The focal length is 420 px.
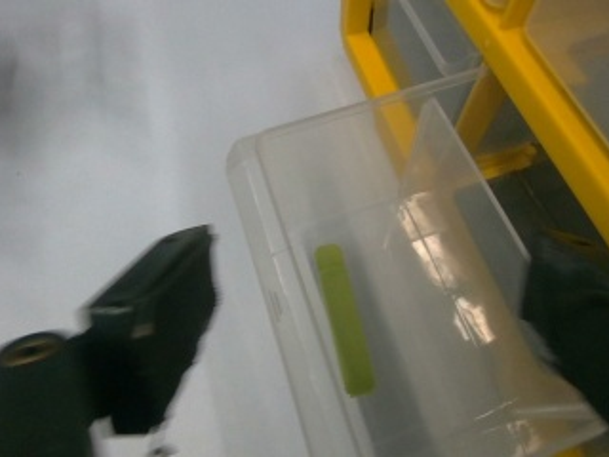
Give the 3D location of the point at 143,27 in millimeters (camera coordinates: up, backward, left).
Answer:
(152, -318, 121)

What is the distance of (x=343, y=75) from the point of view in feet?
0.955

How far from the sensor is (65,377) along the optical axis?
57 millimetres

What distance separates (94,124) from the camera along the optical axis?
10.98 inches

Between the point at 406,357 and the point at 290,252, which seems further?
the point at 406,357

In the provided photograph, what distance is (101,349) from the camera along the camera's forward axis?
0.215 feet

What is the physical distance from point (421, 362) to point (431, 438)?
0.035m

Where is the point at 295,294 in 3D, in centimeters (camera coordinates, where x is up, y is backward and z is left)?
(-1.9, -11.8, 0.2)

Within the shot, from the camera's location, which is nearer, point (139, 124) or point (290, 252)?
point (290, 252)

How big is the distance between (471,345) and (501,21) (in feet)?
0.491

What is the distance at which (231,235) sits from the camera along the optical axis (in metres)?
0.241

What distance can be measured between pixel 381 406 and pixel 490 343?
0.064 meters

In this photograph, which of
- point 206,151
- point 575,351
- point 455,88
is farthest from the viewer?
point 206,151

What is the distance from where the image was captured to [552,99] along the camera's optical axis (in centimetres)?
12.6

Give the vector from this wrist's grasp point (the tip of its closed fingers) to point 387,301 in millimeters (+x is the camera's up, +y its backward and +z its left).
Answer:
(-33, -108, -30)

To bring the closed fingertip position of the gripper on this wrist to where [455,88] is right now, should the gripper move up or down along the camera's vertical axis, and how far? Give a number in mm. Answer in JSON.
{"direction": "up", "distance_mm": 60}

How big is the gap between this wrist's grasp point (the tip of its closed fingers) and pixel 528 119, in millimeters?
78

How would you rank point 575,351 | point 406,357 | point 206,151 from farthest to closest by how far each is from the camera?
point 206,151 → point 406,357 → point 575,351

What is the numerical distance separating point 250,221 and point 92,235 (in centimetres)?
15.1

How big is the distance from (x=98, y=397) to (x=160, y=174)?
0.688ft

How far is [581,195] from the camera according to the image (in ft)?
0.399

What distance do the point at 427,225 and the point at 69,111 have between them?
0.246m

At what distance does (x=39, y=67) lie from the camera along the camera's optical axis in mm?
303

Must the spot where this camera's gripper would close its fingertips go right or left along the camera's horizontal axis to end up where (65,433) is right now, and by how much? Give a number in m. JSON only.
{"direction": "left", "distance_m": 0.043}

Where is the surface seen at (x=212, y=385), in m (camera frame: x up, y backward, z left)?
(-0.077, -0.206, 0.045)

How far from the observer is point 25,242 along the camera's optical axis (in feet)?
0.800

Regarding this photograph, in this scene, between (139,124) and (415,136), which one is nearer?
(415,136)
